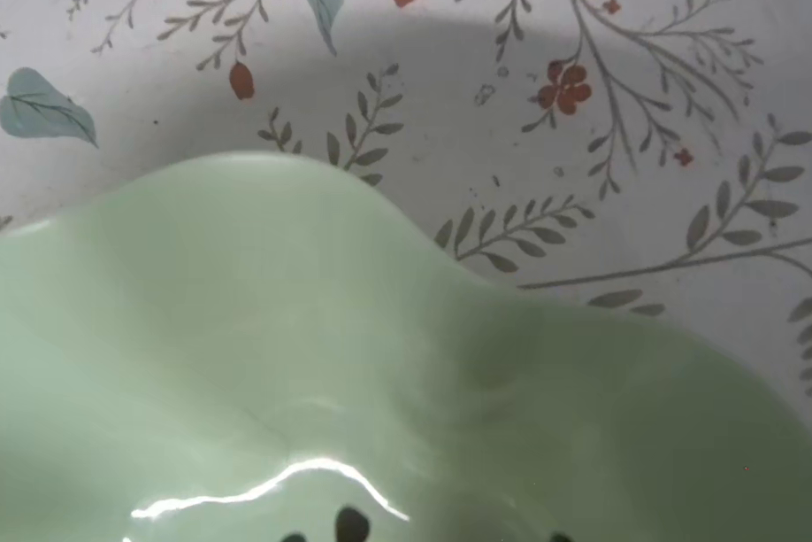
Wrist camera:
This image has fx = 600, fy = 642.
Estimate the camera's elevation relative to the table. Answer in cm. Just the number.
14.8
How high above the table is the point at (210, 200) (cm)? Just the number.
6.1
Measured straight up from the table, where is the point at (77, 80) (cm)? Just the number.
0.0
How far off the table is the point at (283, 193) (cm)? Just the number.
6.0
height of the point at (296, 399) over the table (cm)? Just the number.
2.1
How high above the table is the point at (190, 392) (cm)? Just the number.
2.7
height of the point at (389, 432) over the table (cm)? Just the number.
1.6
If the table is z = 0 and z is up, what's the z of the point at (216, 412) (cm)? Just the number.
2.1
